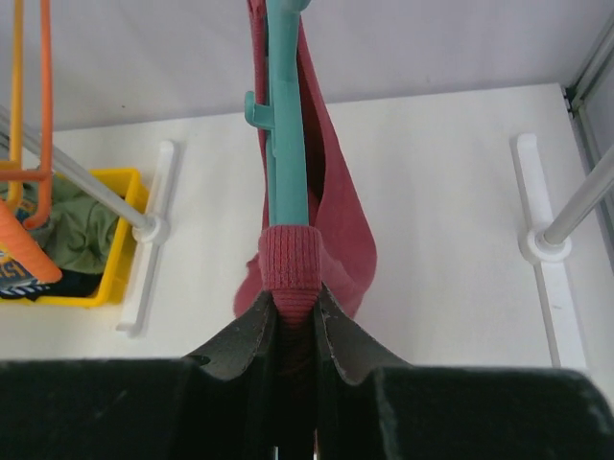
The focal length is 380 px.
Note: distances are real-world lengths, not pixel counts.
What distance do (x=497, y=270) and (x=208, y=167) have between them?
52.1cm

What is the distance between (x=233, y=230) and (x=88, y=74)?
404mm

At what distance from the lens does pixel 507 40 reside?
22.82 inches

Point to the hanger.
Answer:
(286, 115)

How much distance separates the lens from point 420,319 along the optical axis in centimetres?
52.7

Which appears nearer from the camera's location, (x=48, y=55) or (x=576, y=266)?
(x=48, y=55)

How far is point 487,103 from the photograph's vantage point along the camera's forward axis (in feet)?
2.123

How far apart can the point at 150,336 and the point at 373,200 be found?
0.420 meters

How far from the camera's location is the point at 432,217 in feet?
1.915

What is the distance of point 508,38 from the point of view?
576 mm

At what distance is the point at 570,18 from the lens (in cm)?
54.2

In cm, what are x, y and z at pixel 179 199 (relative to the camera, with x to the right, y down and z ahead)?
(-23.4, -6.2, 69.1)

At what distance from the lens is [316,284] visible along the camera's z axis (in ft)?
0.370

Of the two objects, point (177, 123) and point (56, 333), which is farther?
point (177, 123)

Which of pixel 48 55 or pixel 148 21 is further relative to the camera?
pixel 148 21

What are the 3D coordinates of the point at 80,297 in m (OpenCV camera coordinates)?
(-0.372, 0.105, 0.610)

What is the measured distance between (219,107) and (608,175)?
0.644 meters

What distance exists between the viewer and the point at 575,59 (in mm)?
603
